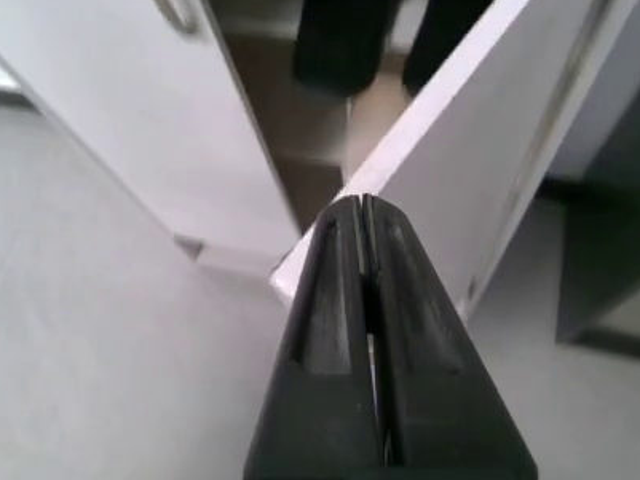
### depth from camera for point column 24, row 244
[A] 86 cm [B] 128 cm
[B]

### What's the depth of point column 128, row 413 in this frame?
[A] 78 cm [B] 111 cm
[B]

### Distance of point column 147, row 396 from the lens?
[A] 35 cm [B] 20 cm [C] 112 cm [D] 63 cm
[C]

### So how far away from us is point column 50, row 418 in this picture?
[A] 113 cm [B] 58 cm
[A]

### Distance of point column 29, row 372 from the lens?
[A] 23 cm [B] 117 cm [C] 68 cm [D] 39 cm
[B]

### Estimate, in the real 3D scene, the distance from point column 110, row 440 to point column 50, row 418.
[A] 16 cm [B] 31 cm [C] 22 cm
[A]

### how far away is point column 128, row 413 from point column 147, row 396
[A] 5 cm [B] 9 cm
[A]

